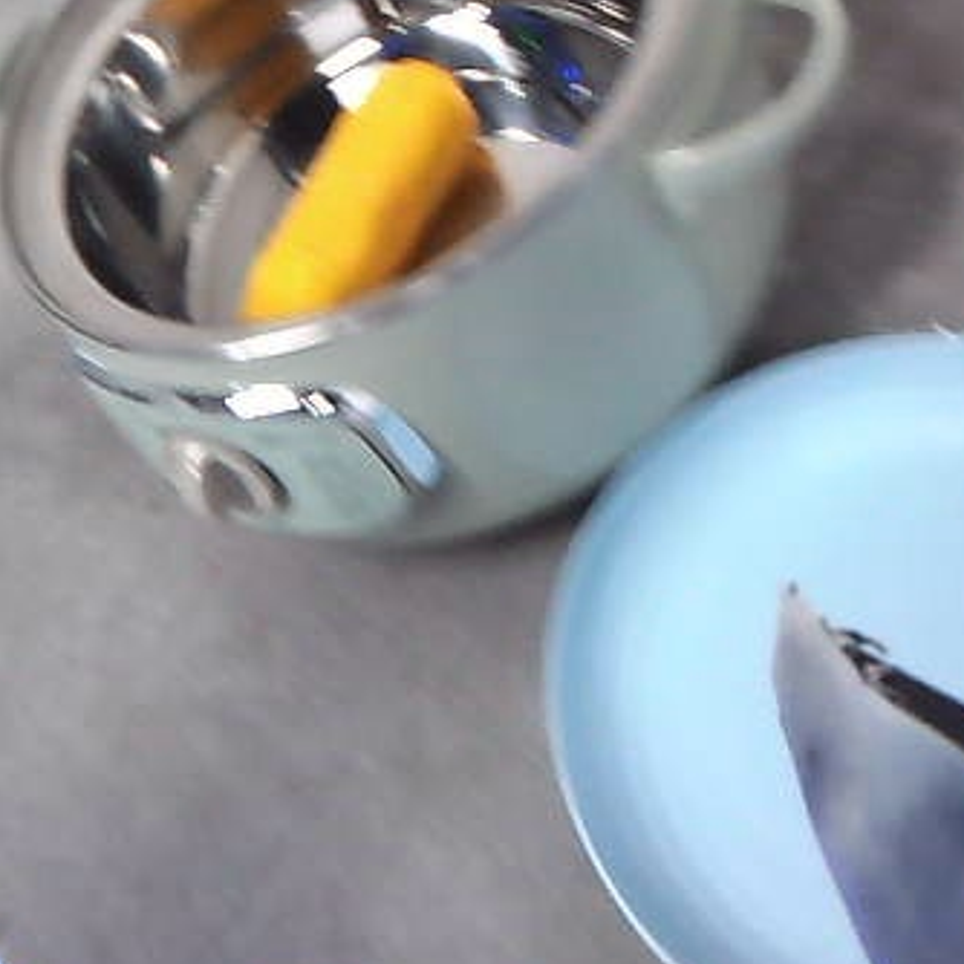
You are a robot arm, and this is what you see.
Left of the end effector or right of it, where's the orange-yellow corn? Right
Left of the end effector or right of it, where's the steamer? Right
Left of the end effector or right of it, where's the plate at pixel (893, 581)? Right
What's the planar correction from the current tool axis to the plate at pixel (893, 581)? Right: 0.158 m, down: 0.110 m
